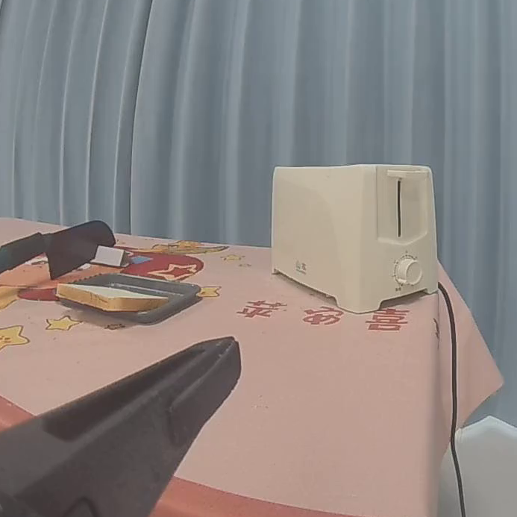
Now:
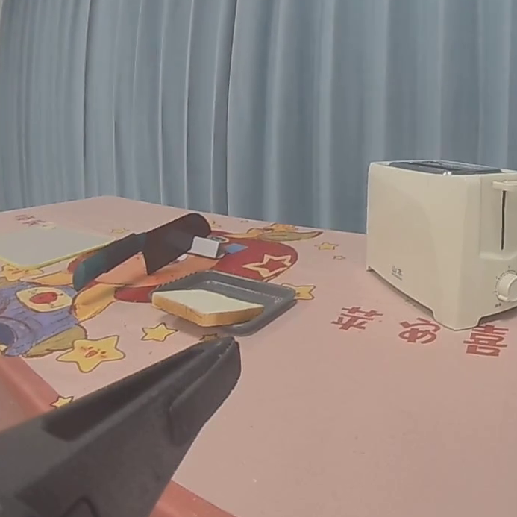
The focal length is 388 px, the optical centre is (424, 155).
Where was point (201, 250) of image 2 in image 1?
[106, 259]
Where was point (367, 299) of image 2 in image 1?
[272, 294]
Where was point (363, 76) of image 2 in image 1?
[271, 100]
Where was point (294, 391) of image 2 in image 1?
hidden
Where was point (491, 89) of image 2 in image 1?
[395, 113]
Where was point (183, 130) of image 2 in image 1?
[86, 154]
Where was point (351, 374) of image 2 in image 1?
[256, 350]
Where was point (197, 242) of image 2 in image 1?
[101, 251]
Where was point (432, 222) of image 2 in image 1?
[332, 212]
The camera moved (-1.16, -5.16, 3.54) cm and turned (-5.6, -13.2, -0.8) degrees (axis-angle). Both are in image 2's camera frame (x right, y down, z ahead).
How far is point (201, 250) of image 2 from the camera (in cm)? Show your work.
In image 1: (106, 259)
Lens distortion: too large to triangulate
Depth ≈ 55.7 cm
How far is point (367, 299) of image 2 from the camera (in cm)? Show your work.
In image 1: (272, 294)
Lens distortion: too large to triangulate
Depth ≈ 45.6 cm
